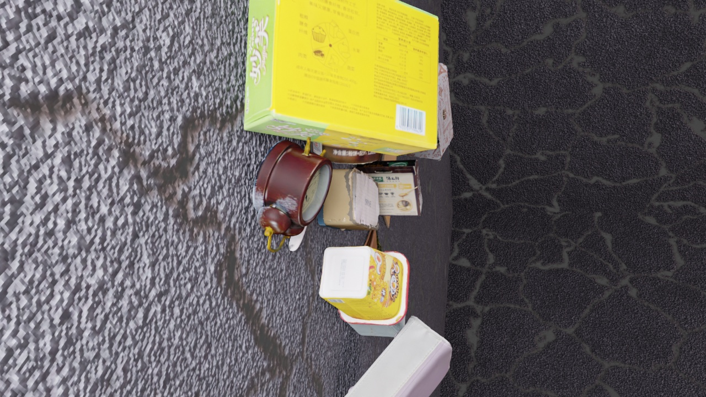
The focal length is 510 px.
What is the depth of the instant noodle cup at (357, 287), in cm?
76.2
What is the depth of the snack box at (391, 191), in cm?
92.3
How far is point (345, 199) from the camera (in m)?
0.749
